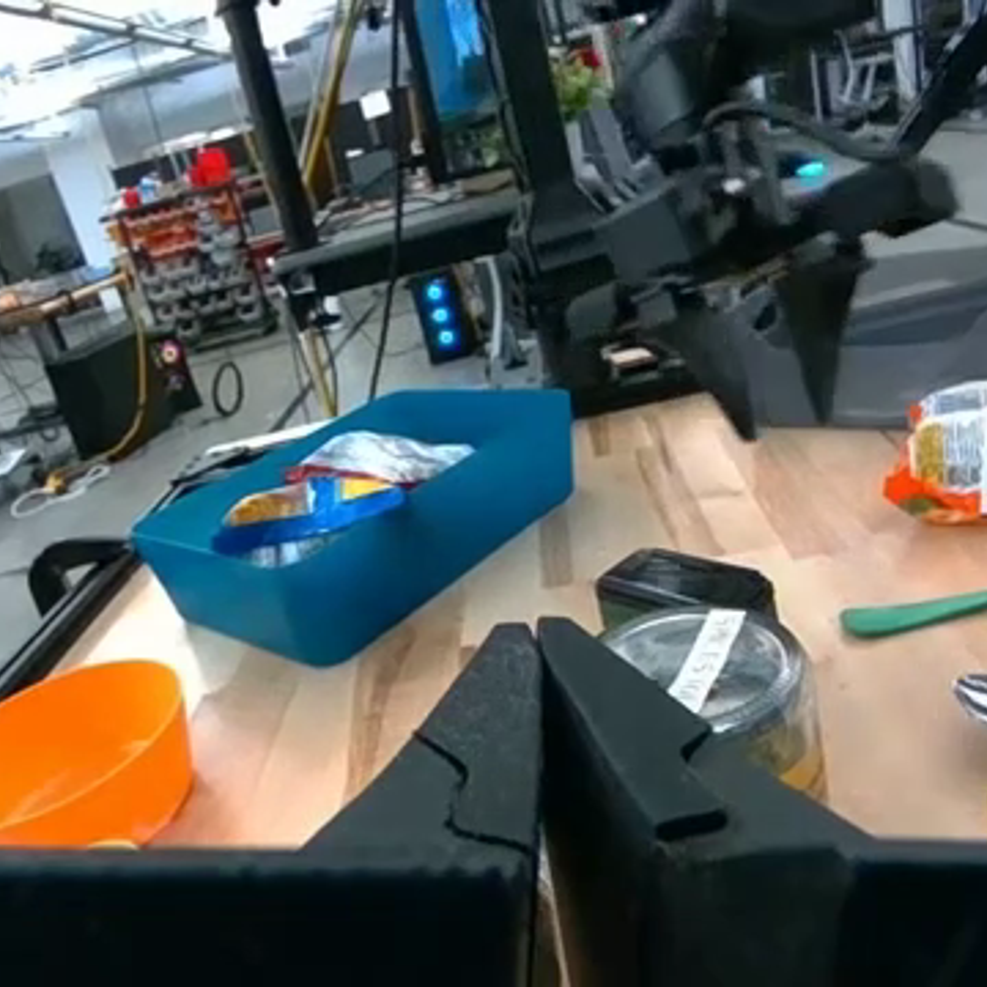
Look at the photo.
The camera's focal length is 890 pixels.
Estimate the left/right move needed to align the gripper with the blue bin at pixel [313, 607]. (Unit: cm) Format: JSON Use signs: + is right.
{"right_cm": -8.1}
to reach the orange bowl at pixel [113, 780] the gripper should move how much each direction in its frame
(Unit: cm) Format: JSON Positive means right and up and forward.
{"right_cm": -14.5, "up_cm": -17.2, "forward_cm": 20.1}
